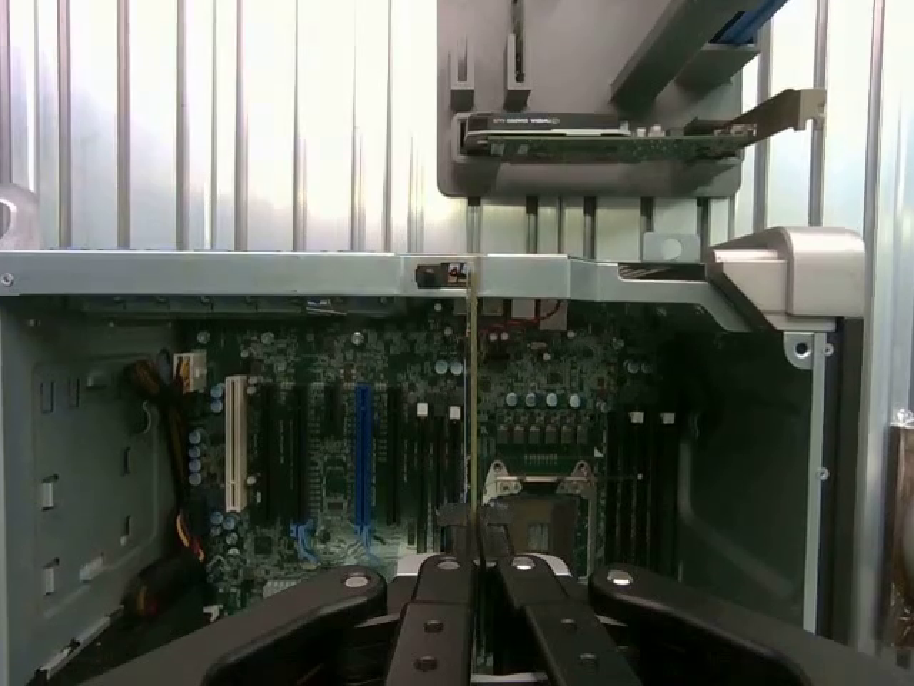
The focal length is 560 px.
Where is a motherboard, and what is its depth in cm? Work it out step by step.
Position in the image: (329, 432)
Edges: (187, 466), (674, 414)
Apparent size = sqrt((674 - 187)^2 + (466 - 414)^2) = 490 px
Actual size: about 31.3 cm
Distance from the camera = focal length * actual size / apparent size = 560 * 31.3 / 490 = 35.8 cm
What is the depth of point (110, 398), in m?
0.292
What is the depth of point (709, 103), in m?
0.376
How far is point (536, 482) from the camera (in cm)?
37.0
